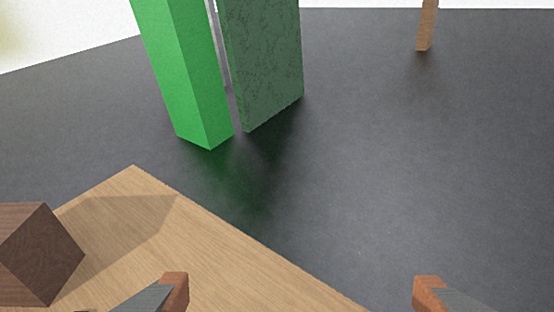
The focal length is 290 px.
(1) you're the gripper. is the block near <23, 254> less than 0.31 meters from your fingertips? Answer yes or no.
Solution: yes
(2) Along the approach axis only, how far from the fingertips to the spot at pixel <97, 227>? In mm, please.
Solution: 189 millimeters
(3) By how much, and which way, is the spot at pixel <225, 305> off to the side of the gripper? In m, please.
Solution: left 0.050 meters
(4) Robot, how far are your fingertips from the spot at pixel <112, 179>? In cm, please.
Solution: 35.3 centimeters
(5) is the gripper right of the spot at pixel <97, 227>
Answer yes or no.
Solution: yes
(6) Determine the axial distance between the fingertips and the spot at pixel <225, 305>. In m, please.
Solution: 0.097 meters
